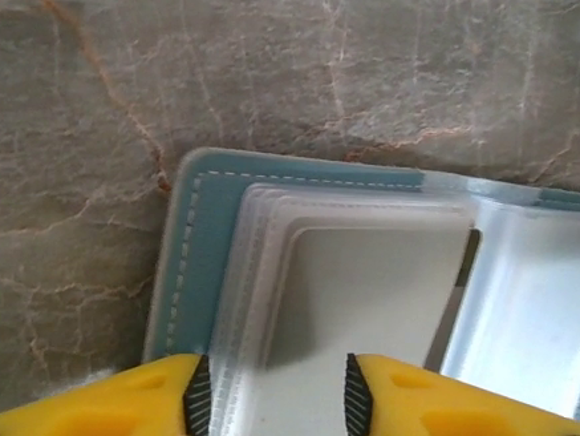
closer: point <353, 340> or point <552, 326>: Point <353, 340>.
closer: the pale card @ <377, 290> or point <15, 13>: Point <15, 13>.
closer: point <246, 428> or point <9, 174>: Point <9, 174>.
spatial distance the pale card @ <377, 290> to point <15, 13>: 8 cm.
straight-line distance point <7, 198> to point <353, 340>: 7 cm.
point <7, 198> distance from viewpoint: 8 cm.
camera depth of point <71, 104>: 8 cm.
